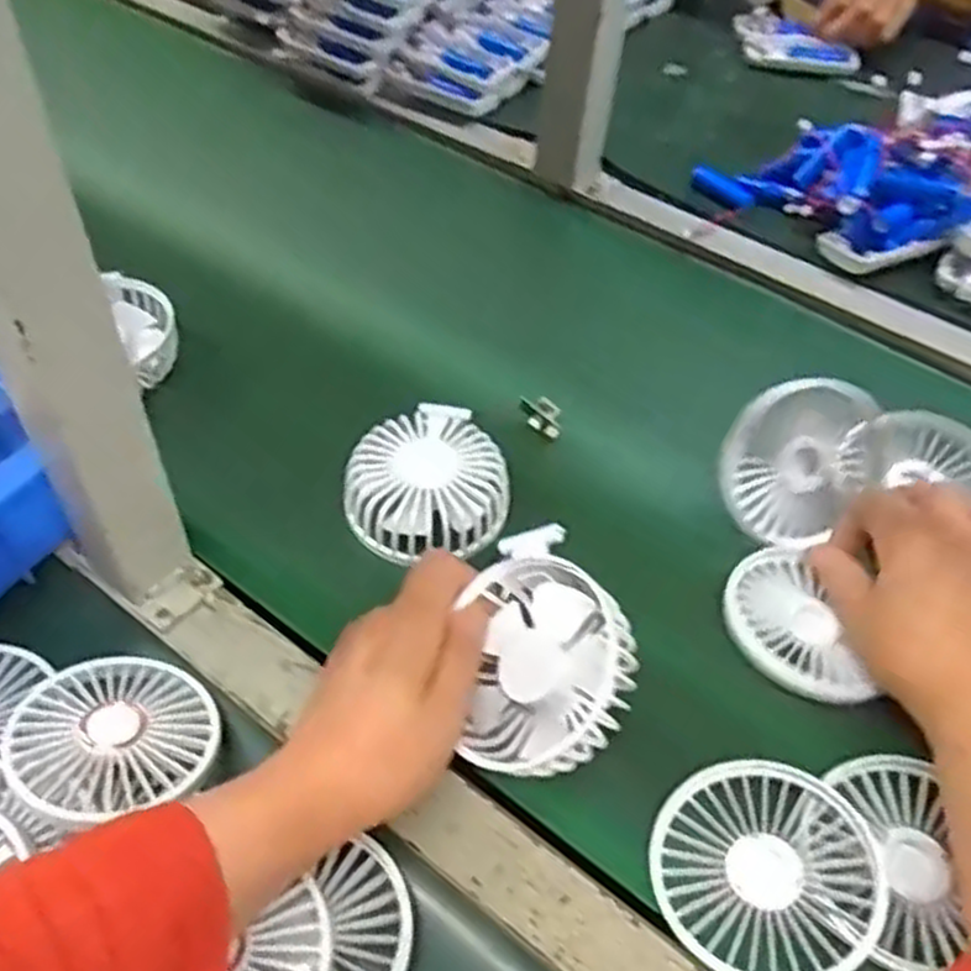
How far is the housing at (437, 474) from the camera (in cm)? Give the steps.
Opposite edges: (342, 484), (510, 484)
Actual span: about 9.2 cm
Span in pixels = 510 - 342 = 168 px
Focal length: about 940 px
Distance = focal length * actual span / span in pixels = 940 * 9.2 / 168 = 51.5 cm
